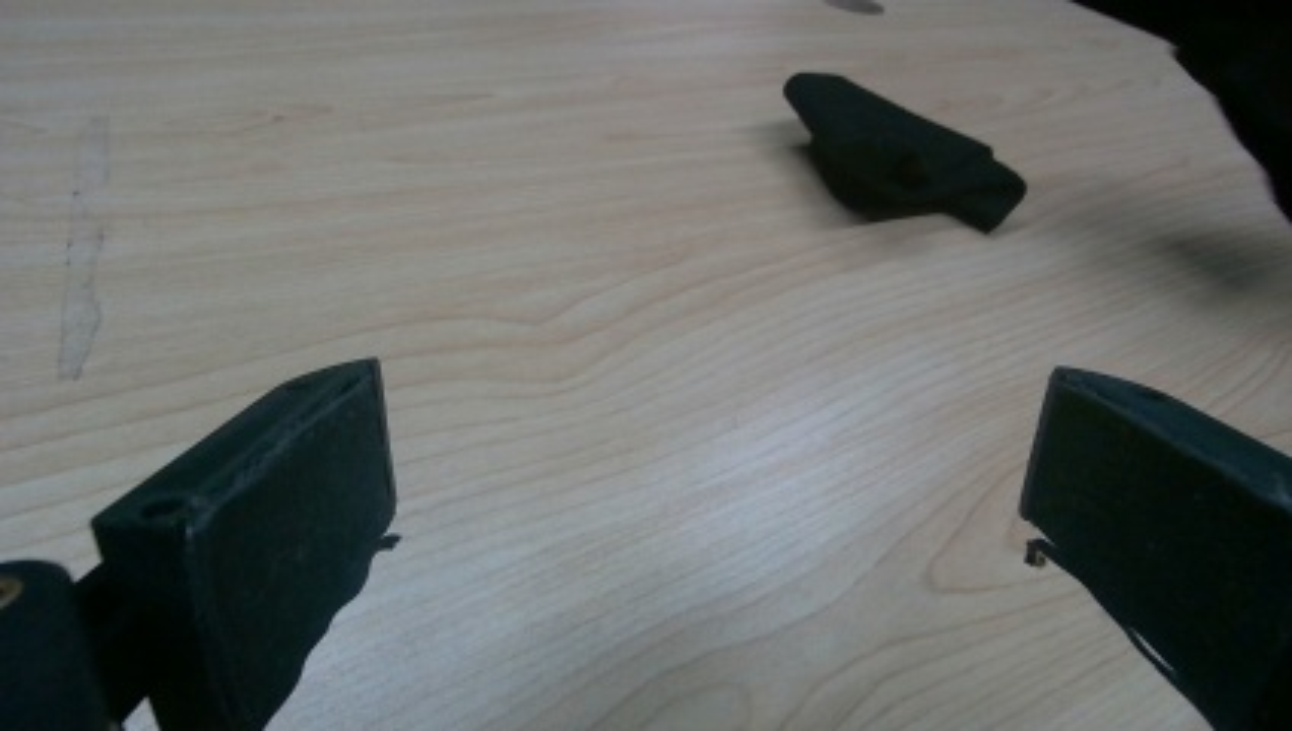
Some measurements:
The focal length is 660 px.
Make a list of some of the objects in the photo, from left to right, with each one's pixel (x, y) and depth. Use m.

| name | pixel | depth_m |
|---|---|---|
| black plastic part | [217, 580] | 0.066 |
| black plastic part | [876, 156] | 0.248 |
| black plastic part | [1177, 519] | 0.078 |

